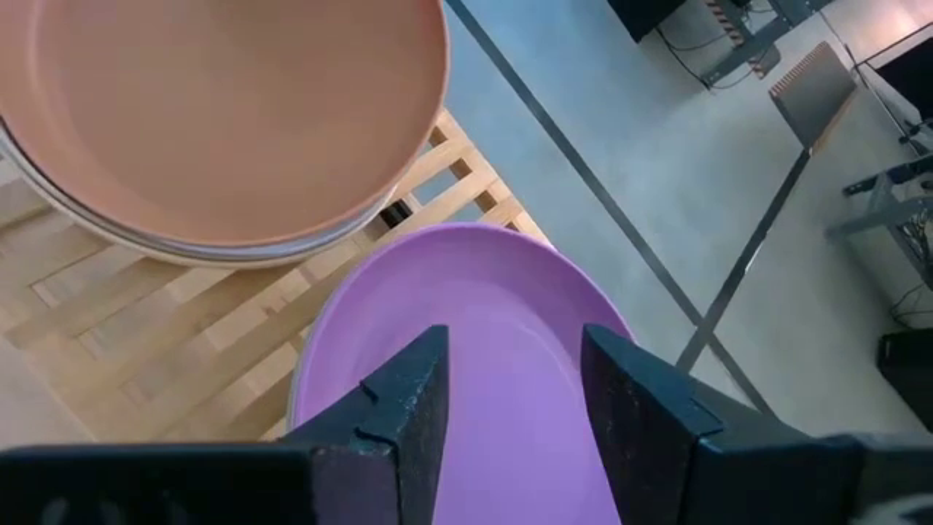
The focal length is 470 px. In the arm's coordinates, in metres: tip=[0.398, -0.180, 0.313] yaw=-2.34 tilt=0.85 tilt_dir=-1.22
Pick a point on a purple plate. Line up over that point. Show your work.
Purple plate: pixel (468, 277)
Where the gripper would land: (359, 403)
Offset right in the image ≈ 0.043 m
Offset up in the image ≈ 0.062 m
Image right, in the arm's axes = (cos(yaw), sin(yaw)) = (cos(-2.34), sin(-2.34)) = (-0.696, -0.718)
Image up, in the arm's axes = (-sin(yaw), cos(yaw)) = (0.718, -0.696)
Move = offset right * image right + offset up * image up = 0.043 * (-0.696, -0.718) + 0.062 * (0.718, -0.696) = (0.015, -0.074) m
Goal = tip + move = (0.398, -0.180) + (0.015, -0.074) = (0.413, -0.254) m
Distance to move = sqrt(0.015^2 + (-0.074)^2) = 0.076 m
Lined up before the move (within 0.02 m)? 0.076 >= 0.02, so no
